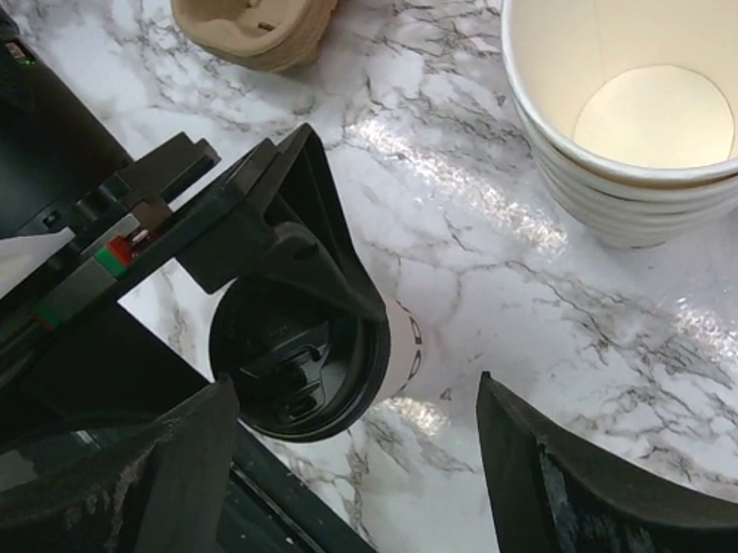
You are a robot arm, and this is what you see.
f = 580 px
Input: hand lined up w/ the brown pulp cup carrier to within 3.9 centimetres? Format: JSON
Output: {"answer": false}
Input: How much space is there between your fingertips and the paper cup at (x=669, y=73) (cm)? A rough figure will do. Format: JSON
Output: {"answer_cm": 19}
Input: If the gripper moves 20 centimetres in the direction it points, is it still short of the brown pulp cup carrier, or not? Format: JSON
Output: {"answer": true}
